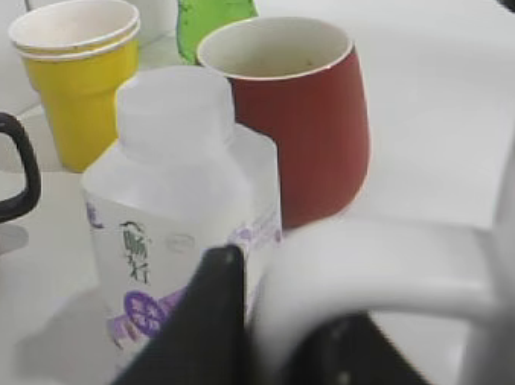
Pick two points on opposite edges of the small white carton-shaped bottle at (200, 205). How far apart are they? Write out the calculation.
Physical span ≈ 6.5 cm
Opposite edges: (88, 225), (277, 192)
Apparent span = √((277 − 88)² + (225 − 192)²) = 192 px
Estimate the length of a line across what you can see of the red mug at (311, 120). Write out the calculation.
Physical span ≈ 10.8 cm
Opposite edges: (258, 17), (352, 200)
Apparent span = √((352 − 258)² + (200 − 17)²) = 206 px
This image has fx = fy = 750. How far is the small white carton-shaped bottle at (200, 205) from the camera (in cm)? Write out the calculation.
Depth = focal length × physical span ÷ apparent span = 750 × 6.5 ÷ 192 = 25.4 cm
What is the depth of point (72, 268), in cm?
35.5
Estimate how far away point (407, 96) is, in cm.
47.8
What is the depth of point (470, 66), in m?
0.510
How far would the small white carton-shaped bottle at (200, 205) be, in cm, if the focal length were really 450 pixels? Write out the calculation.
Depth = focal length × physical span ÷ apparent span = 450 × 6.5 ÷ 192 = 15.2 cm
